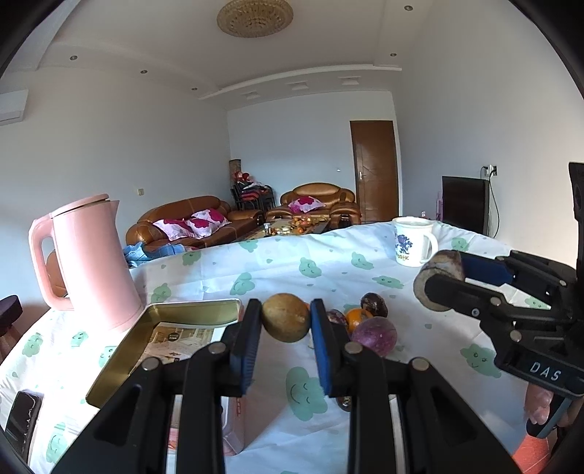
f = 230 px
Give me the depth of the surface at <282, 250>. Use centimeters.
50.0 centimeters or so.
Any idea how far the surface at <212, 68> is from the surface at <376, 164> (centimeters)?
Approximately 345.4 centimeters.
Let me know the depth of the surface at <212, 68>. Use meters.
2.447 meters.
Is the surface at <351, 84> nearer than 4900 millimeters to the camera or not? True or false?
True
